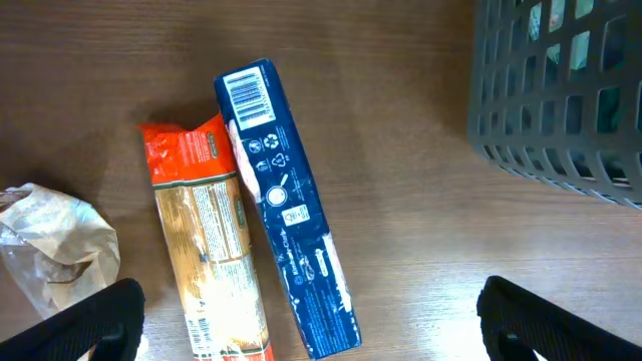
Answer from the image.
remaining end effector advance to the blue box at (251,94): 20.0 cm.
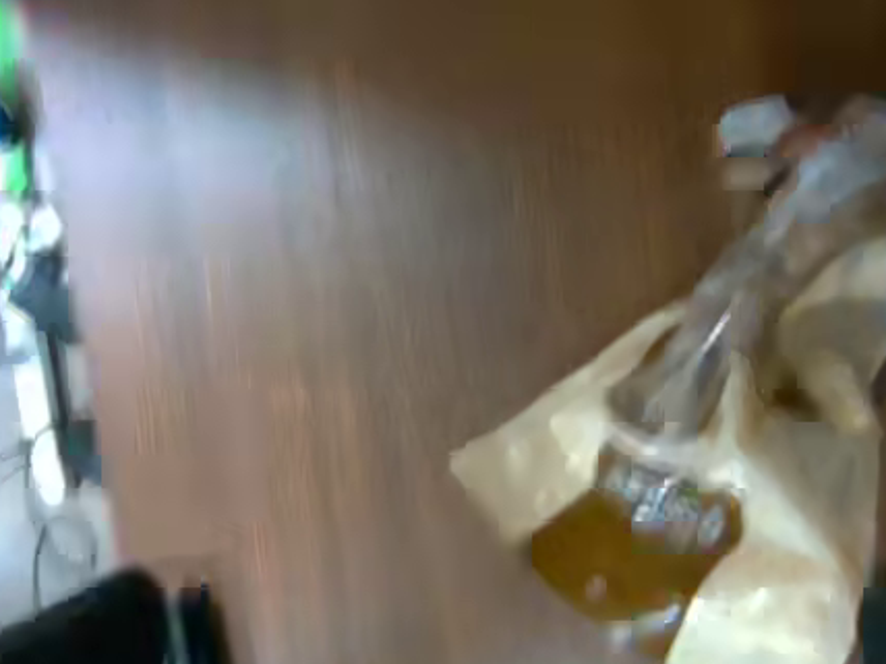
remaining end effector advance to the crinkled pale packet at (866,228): 15.9 cm.
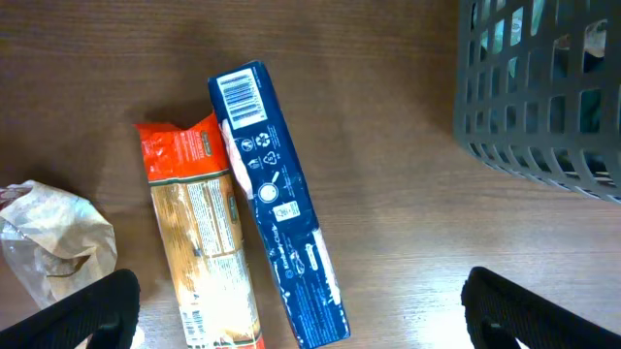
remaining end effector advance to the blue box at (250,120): 19.2 cm.
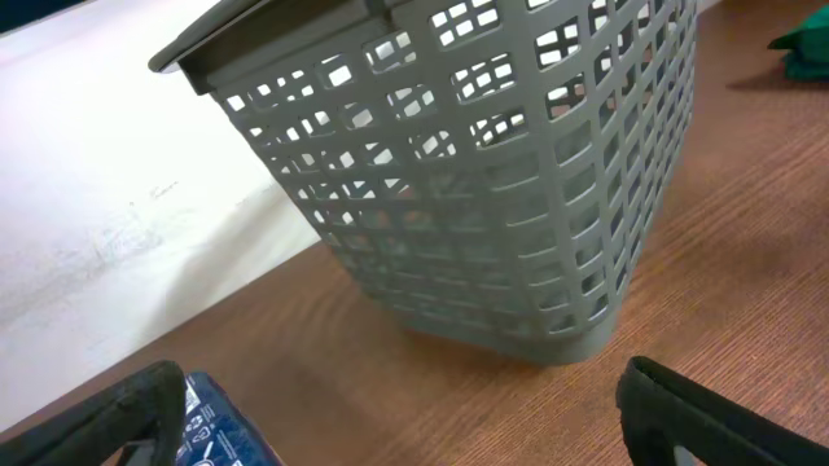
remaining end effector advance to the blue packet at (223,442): 9.8 cm.
